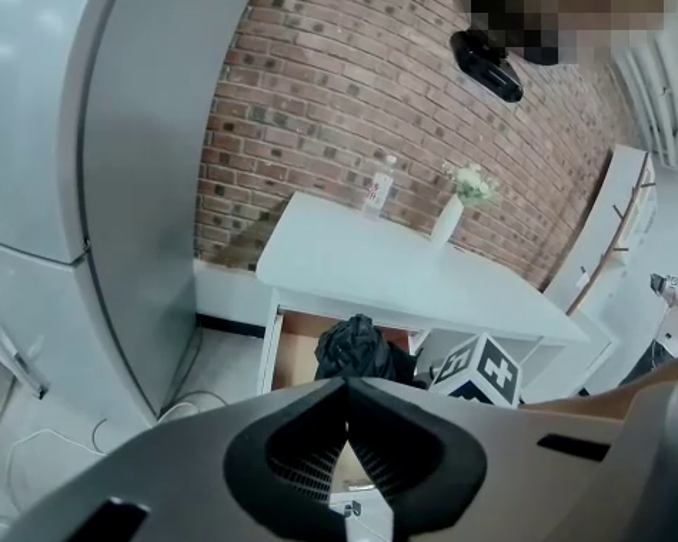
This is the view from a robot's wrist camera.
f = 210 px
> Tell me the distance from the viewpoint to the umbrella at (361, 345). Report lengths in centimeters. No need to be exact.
23 cm
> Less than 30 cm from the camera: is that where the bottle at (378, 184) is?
no
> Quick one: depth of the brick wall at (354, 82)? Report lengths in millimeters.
581 mm
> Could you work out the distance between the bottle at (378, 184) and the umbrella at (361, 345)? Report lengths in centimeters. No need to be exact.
57 cm
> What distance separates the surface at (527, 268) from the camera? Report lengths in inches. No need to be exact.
44 in
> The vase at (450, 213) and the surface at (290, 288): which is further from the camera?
the vase at (450, 213)
